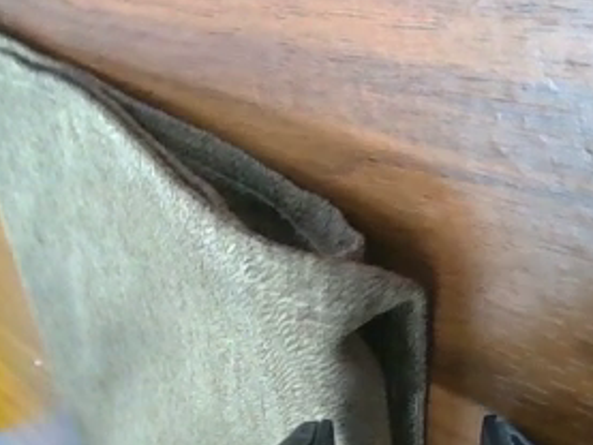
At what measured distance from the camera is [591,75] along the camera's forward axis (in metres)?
0.103

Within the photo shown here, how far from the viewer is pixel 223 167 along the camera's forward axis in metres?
0.186

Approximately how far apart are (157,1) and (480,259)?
0.095 metres

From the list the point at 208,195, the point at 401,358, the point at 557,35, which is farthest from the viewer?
the point at 208,195

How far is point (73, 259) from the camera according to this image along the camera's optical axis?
0.924 feet

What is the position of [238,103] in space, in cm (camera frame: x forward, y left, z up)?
(17.5, 1.1, 2.3)

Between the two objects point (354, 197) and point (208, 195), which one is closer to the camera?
point (354, 197)

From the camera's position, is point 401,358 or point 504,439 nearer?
point 504,439

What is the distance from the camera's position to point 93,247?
26.1 cm

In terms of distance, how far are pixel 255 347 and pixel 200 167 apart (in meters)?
0.042

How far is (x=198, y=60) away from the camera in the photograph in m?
0.182

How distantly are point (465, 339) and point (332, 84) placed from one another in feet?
0.160

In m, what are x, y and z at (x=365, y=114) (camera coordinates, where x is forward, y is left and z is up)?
(0.143, -0.012, 0.018)

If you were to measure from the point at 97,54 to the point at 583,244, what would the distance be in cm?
14.8

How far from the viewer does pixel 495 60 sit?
0.115 m

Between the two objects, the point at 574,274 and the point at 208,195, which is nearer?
the point at 574,274

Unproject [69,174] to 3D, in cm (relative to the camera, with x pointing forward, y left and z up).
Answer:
(25.1, 6.3, 1.3)

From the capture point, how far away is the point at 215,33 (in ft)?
0.568

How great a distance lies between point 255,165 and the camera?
17.4 cm

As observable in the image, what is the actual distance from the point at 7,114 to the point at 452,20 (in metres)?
0.188

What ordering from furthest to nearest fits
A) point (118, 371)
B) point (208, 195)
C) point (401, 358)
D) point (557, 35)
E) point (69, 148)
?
point (118, 371)
point (69, 148)
point (208, 195)
point (401, 358)
point (557, 35)

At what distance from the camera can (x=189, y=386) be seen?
23.8cm

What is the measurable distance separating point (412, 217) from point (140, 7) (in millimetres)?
87
